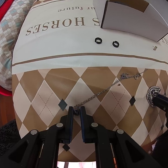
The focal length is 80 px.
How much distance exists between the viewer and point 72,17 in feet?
0.48

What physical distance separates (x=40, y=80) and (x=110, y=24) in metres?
0.17

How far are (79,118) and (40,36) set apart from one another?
0.585ft

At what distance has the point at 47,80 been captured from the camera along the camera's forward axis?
13.0 centimetres

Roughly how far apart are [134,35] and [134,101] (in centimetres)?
14.9

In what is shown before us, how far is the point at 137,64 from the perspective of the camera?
137mm

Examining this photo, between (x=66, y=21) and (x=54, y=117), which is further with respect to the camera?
(x=66, y=21)

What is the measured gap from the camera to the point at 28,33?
142mm

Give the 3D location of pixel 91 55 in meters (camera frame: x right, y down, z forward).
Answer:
(0.013, -0.048, 0.136)

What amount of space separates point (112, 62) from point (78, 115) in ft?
0.34

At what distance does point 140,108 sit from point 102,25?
176 mm

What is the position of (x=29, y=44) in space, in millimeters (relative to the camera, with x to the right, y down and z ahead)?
(-116, -88, 138)

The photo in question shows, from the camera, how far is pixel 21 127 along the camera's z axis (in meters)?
0.12

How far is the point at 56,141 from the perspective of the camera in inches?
1.96

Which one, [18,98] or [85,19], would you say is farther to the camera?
[85,19]

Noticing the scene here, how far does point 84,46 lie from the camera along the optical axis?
13.8cm

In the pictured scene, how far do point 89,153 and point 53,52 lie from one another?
200mm

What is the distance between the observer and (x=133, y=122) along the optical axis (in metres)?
0.12

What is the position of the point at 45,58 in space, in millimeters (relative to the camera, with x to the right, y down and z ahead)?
(-69, -46, 134)

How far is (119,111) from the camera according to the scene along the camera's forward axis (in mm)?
127
